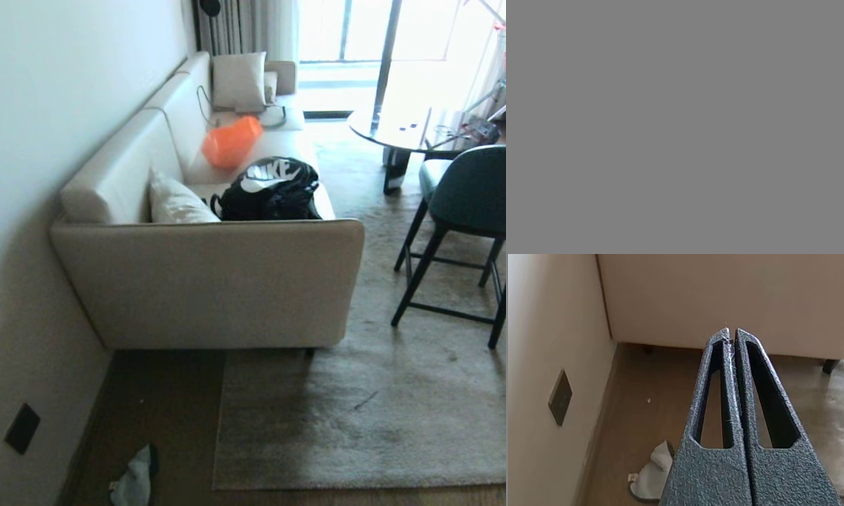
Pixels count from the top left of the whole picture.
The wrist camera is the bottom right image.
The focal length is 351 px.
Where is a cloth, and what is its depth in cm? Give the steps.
Position in the image: (653, 476)
Edges: (640, 500), (658, 444)
Apparent size = √((658 - 640)² + (500 - 444)²) = 59 px
Real size ≈ 15.8 cm
Distance from the camera = focal length · real size / apparent size = 351 · 15.8 / 59 = 94.0 cm
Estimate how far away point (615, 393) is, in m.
1.122
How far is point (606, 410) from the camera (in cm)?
104.3
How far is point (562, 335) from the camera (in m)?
0.673
